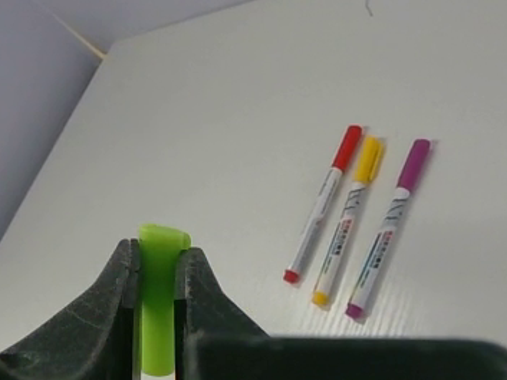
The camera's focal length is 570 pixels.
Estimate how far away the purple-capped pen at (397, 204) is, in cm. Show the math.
Real size ≈ 14.1 cm
Edge pixels: (352, 318), (424, 139)
Size in pixels = √((424 − 352)² + (318 − 139)²) = 193 px
Depth = focal length × real size / size in pixels = 570 × 14.1 / 193 = 41.6 cm
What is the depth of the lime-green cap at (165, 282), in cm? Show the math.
Real size ≈ 4.1 cm
Edge pixels: (165, 227), (165, 374)
Size in pixels = 374 − 227 = 147 px
Depth = focal length × real size / size in pixels = 570 × 4.1 / 147 = 15.9 cm
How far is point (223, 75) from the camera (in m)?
0.650
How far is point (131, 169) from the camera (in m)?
0.671
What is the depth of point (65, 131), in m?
0.855
